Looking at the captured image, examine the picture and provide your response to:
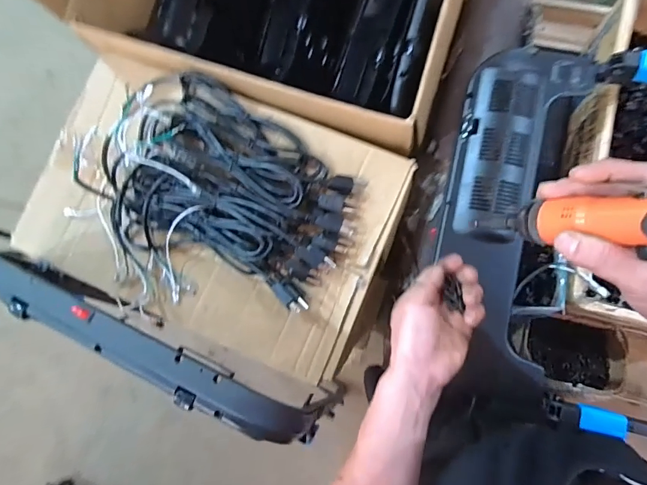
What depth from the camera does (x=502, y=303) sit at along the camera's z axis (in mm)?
560

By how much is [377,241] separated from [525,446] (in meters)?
0.30

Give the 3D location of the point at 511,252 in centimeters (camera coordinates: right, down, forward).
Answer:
(25.8, 1.5, 55.4)

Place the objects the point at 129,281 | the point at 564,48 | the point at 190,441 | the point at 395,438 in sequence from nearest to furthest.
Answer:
the point at 395,438
the point at 129,281
the point at 564,48
the point at 190,441

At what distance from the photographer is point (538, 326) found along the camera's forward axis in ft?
2.39

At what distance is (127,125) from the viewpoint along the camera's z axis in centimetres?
63.3

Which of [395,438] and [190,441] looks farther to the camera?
[190,441]

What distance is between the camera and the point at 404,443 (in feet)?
1.41

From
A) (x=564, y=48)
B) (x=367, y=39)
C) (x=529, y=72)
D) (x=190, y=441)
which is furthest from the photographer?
(x=190, y=441)

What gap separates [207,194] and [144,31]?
388 mm

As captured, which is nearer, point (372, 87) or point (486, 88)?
point (486, 88)

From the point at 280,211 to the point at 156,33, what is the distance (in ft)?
1.42

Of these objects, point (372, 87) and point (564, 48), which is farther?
point (564, 48)

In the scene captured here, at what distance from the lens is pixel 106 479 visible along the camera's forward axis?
1623 millimetres

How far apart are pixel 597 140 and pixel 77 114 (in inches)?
31.21

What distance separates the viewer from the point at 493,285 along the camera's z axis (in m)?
0.57

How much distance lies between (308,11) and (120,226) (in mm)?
467

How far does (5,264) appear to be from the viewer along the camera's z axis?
53.6cm

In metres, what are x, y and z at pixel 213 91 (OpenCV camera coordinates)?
(-0.163, -0.226, 0.638)

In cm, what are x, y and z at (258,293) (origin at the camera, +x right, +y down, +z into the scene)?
(-9.3, 7.4, 61.5)

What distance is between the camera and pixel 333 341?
0.58m

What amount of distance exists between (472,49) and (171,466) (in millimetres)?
1729

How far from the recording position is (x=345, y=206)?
0.59 metres
